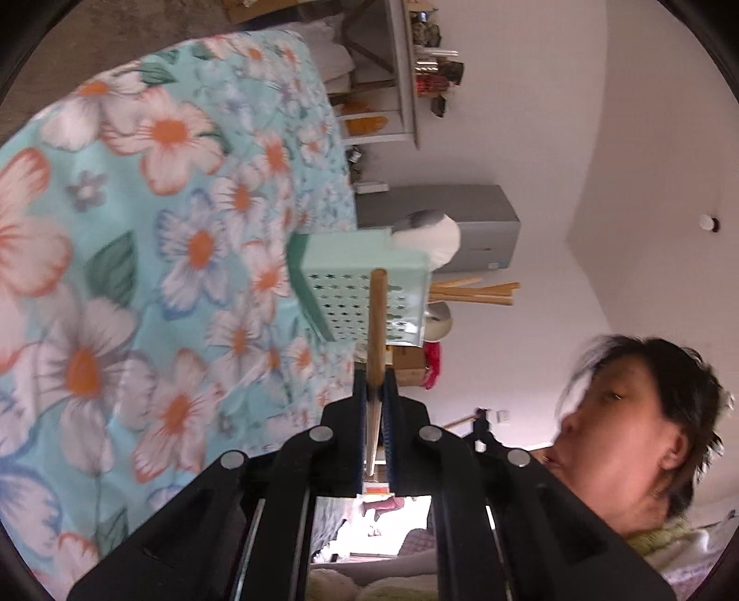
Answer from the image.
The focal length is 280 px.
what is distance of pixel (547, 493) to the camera 0.049m
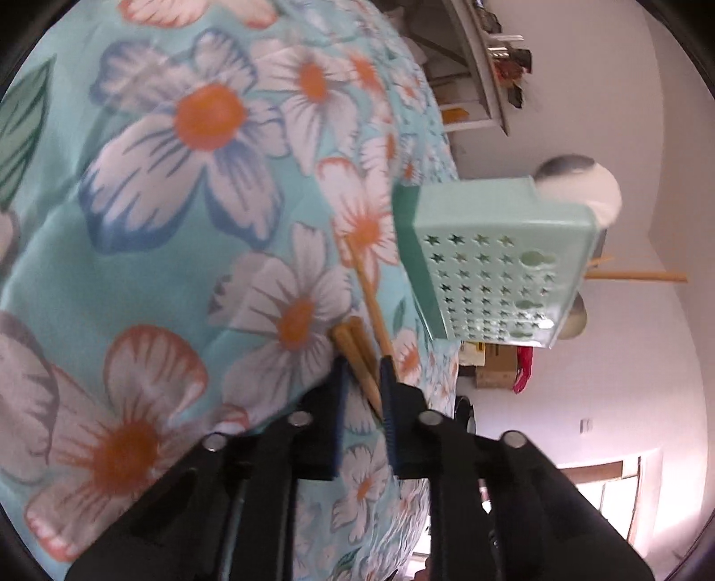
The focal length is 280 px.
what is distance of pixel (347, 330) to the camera 0.106m
